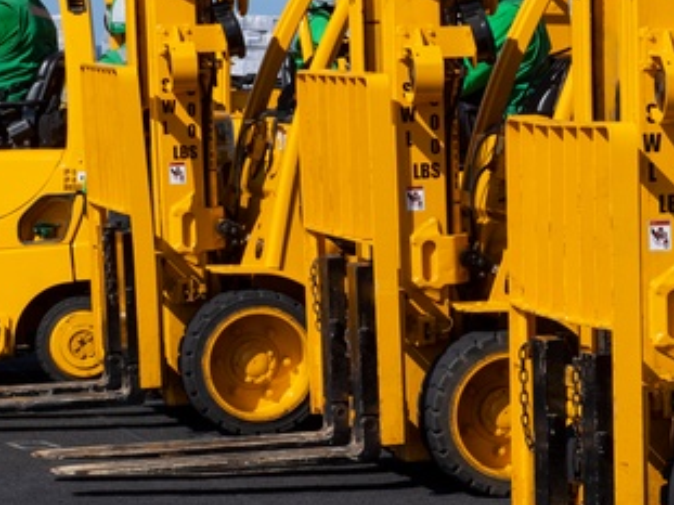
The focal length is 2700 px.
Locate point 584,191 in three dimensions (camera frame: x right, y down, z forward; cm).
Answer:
(72, -18, 785)

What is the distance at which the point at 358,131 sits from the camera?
10.1 metres

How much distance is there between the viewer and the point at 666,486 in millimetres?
7763

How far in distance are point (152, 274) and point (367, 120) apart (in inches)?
69.8

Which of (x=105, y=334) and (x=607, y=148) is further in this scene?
(x=105, y=334)

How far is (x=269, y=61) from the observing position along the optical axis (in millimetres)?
11723

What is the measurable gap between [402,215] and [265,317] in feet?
5.42

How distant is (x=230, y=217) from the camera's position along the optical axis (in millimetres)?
11664

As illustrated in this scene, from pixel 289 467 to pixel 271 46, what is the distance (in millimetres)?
2193

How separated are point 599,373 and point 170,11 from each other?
4029 millimetres

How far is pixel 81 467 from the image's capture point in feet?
33.4

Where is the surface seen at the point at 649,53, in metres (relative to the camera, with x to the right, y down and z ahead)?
(0.87, -0.56, 7.50)

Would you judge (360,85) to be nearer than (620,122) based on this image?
No

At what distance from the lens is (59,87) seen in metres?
13.2

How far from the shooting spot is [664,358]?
7.68 metres

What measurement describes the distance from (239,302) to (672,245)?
3941 millimetres

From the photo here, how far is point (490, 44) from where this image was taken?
10.3 metres

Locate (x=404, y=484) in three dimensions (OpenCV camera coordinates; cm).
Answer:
(25, 88, 1021)

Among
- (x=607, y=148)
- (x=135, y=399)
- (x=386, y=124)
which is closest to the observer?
(x=607, y=148)

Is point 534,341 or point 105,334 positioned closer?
point 534,341

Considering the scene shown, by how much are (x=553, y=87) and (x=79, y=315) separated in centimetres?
309

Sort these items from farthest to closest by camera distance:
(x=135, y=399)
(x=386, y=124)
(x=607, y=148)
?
(x=135, y=399), (x=386, y=124), (x=607, y=148)

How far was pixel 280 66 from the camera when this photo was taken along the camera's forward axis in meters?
11.8
